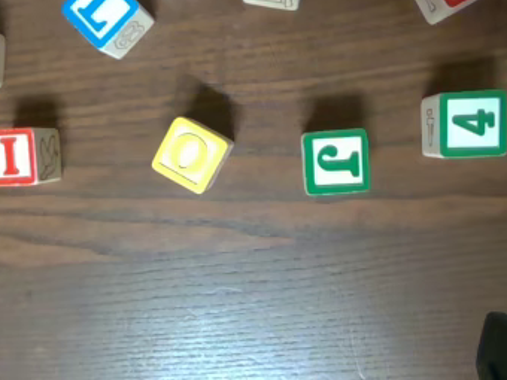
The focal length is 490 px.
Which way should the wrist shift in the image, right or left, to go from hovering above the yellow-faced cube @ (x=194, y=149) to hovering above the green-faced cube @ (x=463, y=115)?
right

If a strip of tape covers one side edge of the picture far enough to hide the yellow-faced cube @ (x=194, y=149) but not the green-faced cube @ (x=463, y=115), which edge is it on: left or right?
left

